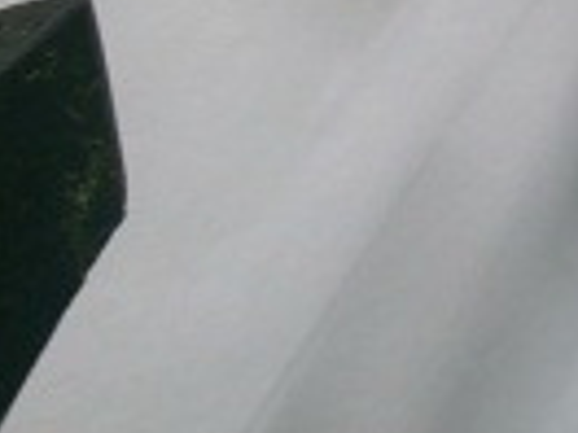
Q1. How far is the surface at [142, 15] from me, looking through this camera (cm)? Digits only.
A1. 19.9

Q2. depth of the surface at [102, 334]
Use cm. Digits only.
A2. 16.9

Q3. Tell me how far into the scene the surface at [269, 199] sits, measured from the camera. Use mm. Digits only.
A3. 180

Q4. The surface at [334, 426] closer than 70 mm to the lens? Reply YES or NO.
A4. NO.

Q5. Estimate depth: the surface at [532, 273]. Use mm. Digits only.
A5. 174

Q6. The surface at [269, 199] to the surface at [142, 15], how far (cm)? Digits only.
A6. 4.9

